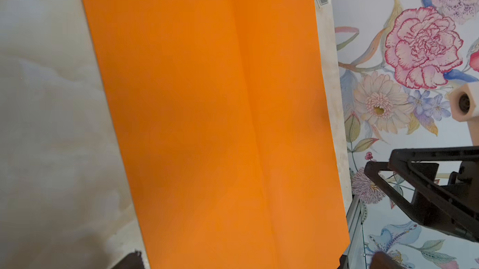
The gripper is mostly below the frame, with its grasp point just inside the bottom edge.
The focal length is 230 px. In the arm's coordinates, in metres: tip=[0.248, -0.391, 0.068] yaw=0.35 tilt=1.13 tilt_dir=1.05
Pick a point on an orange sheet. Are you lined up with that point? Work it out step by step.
Orange sheet: at (206, 44)
Going straight down, the gripper lands at: (171, 245)
Gap right in the picture ~ 0.016 m
Gap up in the picture ~ 0.113 m
Picture right, in the arm's axes = (cos(yaw), sin(yaw)) = (cos(0.35), sin(0.35)) = (0.939, 0.343)
Picture up, in the arm's axes = (-sin(yaw), cos(yaw)) = (-0.343, 0.939)
Move = gap right * picture right + gap up * picture up = 0.016 * (0.939, 0.343) + 0.113 * (-0.343, 0.939) = (-0.024, 0.112) m
New position = tip + move = (0.248, -0.391) + (-0.024, 0.112) = (0.224, -0.279) m
Distance to move = sqrt((-0.024)**2 + 0.112**2) = 0.115 m
Lined up (within 0.02 m)? 0.115 >= 0.02, so no
